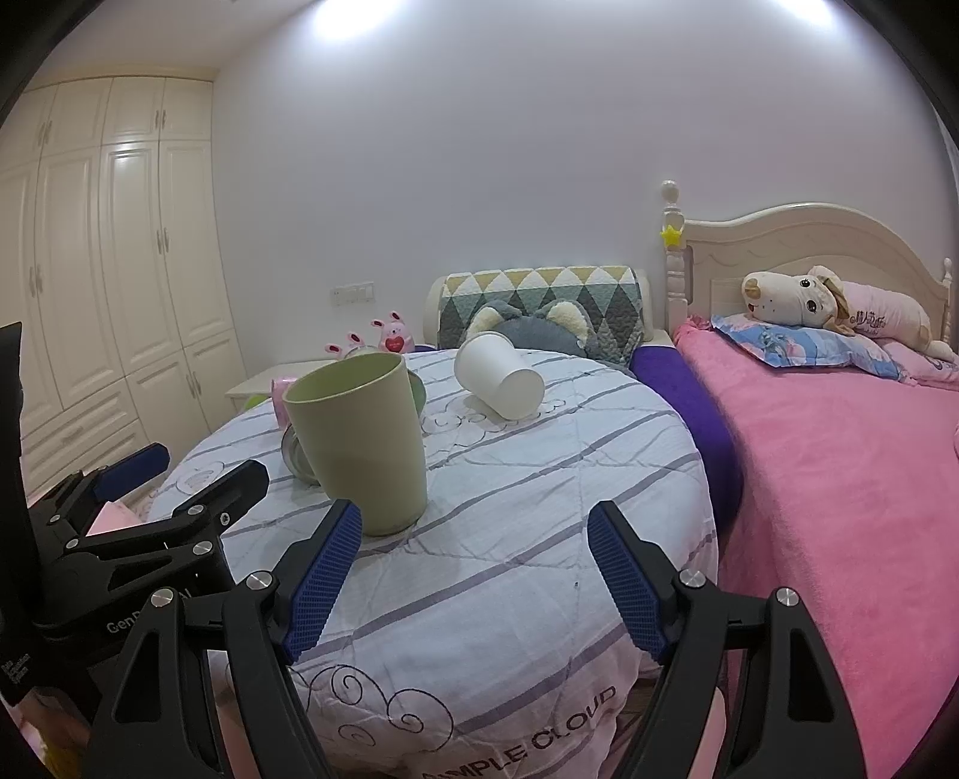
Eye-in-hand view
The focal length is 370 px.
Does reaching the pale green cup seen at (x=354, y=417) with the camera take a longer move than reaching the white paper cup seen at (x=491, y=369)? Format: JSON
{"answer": "no"}

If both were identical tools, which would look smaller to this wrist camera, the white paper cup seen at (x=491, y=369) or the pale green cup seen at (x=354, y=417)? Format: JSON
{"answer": "the white paper cup"}

